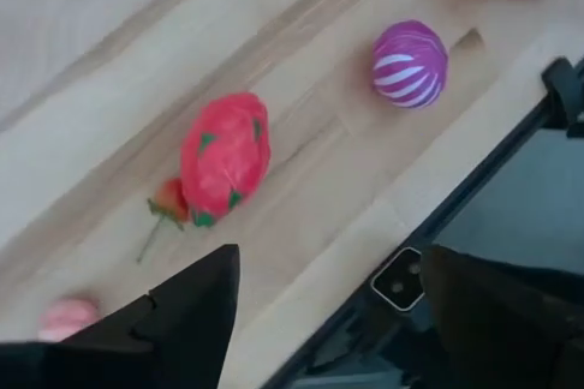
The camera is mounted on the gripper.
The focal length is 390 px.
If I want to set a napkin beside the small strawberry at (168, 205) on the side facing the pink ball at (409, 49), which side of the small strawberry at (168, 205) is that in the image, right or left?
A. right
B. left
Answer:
A. right
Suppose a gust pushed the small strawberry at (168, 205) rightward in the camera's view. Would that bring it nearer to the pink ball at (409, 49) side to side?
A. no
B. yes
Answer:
B. yes
